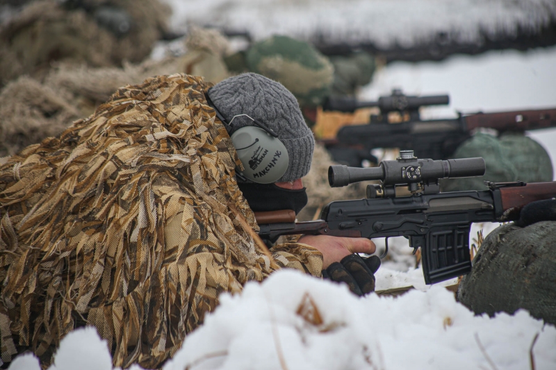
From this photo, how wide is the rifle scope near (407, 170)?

Roughly 8 centimeters

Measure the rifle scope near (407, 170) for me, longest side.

Roughly 36 centimeters

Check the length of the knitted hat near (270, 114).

Roughly 26 centimeters

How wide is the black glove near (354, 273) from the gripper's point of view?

Roughly 11 centimeters

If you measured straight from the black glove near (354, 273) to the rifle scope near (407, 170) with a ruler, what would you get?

Roughly 28 centimeters

